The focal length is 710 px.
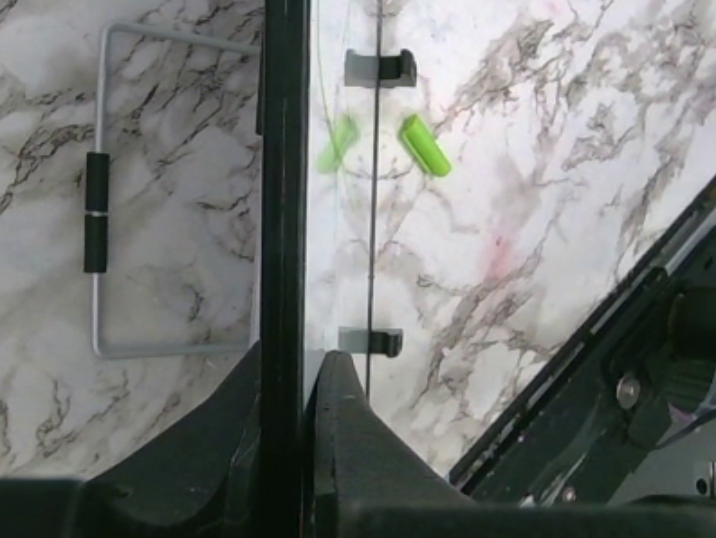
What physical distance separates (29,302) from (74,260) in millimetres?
27

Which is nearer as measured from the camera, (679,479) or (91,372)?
(91,372)

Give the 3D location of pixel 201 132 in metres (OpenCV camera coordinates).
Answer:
(-0.077, -0.067, 0.344)

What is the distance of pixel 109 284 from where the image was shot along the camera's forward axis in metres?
0.324

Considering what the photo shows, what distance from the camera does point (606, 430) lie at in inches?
22.59

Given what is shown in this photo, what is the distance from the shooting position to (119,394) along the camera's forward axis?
0.332m

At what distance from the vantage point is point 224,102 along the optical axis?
1.149 ft

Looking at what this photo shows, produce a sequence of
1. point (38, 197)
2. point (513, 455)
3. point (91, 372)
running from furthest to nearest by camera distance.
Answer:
point (513, 455), point (91, 372), point (38, 197)

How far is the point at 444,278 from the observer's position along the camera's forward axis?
0.453m

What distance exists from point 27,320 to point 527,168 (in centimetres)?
33.3

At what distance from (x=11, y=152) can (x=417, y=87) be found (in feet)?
0.762

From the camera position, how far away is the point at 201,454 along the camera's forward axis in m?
0.086

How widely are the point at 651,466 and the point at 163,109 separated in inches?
20.17

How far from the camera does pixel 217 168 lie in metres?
0.352

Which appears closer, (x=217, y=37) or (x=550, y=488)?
(x=217, y=37)

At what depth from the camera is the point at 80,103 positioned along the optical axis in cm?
30.9

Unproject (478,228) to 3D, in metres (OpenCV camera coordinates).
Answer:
(0.078, -0.026, 0.467)

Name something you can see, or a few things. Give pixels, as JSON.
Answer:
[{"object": "wire bracket", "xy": [96, 213]}]
